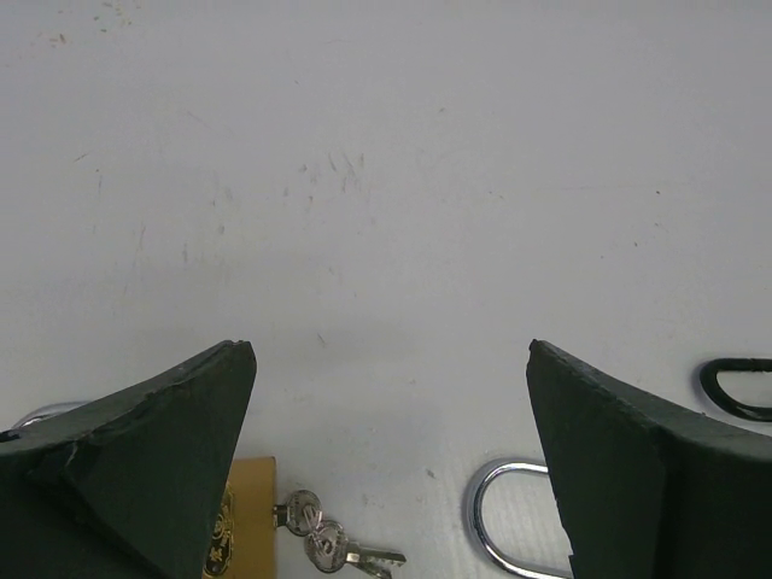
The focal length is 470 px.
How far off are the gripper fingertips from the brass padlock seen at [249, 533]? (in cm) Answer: 11.8
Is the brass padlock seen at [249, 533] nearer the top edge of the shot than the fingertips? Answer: no
